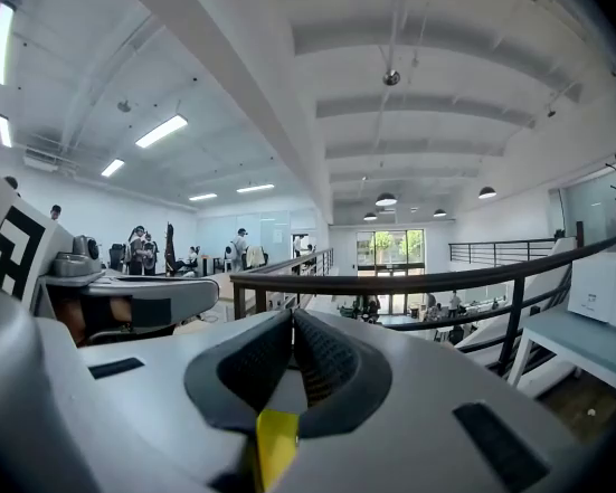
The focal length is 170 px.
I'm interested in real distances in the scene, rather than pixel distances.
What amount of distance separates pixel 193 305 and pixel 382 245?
662.9 centimetres

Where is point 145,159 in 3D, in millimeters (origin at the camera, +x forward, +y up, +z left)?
(3128, 2349, 4527)

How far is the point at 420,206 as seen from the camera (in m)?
5.681

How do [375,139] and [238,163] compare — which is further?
[238,163]

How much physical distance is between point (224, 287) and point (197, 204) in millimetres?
5947

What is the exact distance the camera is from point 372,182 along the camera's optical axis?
5263 millimetres

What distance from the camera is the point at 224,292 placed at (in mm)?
1296

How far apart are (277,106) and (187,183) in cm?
581.6

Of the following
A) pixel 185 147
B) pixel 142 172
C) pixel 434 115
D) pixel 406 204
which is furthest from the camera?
pixel 406 204

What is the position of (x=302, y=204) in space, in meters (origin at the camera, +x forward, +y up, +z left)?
(5.588, 1.440, 0.182)

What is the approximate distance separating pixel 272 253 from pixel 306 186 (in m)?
3.421

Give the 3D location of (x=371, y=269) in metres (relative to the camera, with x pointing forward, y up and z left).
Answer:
(6.129, -0.891, -2.363)

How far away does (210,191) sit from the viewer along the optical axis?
5.251 metres

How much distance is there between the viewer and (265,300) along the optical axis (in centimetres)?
79.7

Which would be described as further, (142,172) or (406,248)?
(406,248)

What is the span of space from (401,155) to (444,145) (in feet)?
4.071

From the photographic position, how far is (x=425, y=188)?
17.049 feet

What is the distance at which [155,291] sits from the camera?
0.287 feet

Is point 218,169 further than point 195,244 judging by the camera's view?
No

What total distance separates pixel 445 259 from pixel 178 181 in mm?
10499

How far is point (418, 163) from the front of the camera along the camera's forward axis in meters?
4.170

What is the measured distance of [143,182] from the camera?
3822mm

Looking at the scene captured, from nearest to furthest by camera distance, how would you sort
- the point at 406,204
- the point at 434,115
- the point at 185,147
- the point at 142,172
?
1. the point at 434,115
2. the point at 185,147
3. the point at 142,172
4. the point at 406,204
